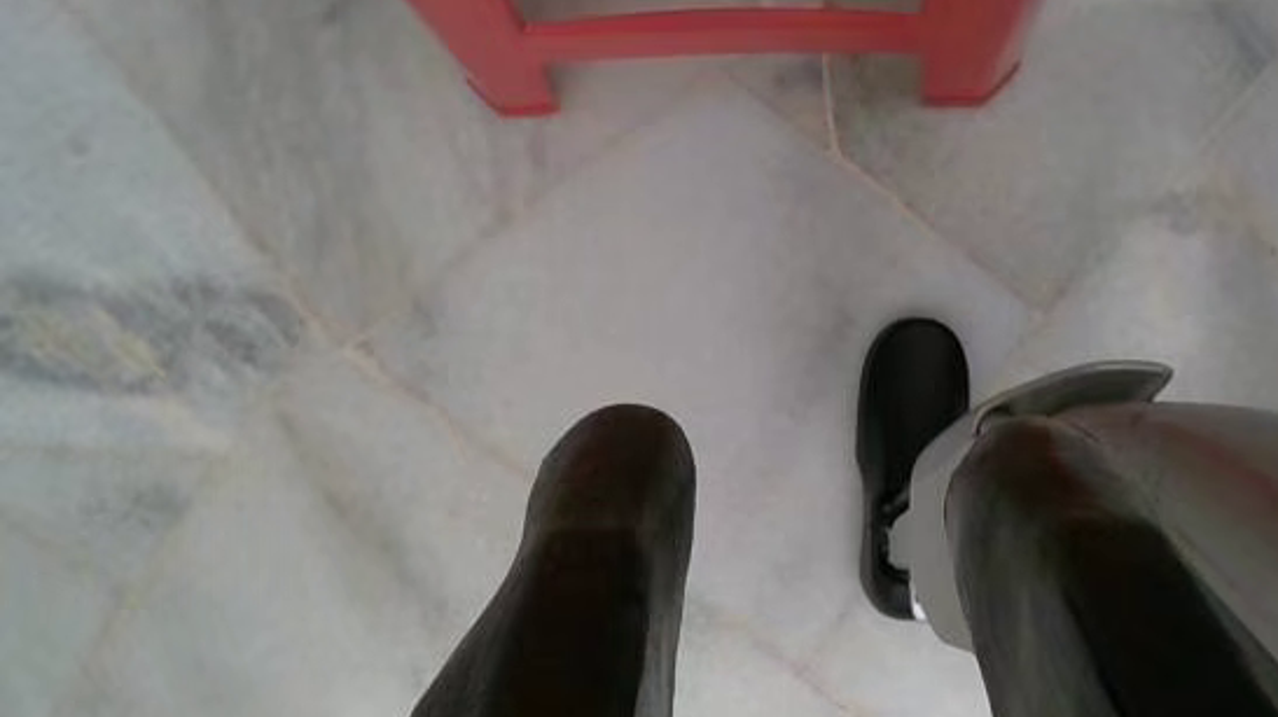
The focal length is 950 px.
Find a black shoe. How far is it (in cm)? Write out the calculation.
Position in the image: (917, 381)
Opposite edges: (896, 617), (920, 322)
Size in the image = √((920 − 896)² + (617 − 322)²) = 296 px
Real size ≈ 19.9 cm
Distance = focal length × real size / size in the image = 950 × 19.9 / 296 = 63.9 cm
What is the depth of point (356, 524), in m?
0.68
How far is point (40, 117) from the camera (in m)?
0.64
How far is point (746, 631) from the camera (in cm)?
66.9
